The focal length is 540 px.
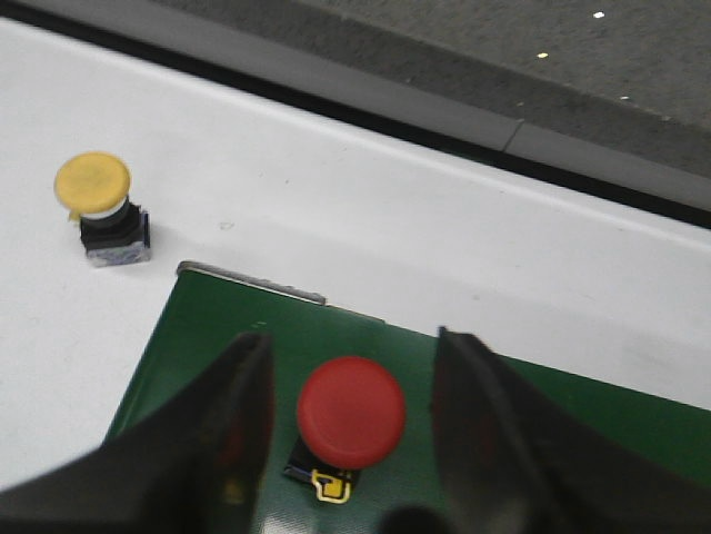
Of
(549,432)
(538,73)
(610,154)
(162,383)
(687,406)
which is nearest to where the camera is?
(549,432)

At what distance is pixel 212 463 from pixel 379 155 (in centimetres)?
36.2

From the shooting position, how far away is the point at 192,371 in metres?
0.258

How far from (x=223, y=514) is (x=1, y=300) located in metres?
0.313

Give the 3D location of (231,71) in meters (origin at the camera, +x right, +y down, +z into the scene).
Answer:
(-0.098, -0.134, 0.432)

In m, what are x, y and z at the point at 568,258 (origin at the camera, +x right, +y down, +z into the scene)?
(0.156, 0.012, 0.404)

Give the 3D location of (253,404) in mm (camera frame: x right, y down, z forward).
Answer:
(-19, 29, 99)

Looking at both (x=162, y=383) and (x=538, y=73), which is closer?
(x=162, y=383)

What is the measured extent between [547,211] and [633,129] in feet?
0.280

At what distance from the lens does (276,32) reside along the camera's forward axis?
372 mm

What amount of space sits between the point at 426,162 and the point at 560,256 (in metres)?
0.122

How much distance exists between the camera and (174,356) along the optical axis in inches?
10.25

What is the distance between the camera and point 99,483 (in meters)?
0.064

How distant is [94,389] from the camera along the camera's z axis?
12.37 inches

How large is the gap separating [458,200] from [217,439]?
35.4 cm

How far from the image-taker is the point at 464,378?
0.343 feet

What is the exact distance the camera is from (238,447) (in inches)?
3.49

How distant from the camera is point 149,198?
377mm

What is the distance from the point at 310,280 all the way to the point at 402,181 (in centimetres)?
10.9

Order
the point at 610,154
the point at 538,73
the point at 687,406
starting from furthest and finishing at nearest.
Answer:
1. the point at 610,154
2. the point at 538,73
3. the point at 687,406

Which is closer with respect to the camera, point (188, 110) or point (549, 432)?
point (549, 432)

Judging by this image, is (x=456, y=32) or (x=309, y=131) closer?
(x=456, y=32)

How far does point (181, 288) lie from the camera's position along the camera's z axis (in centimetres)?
27.9
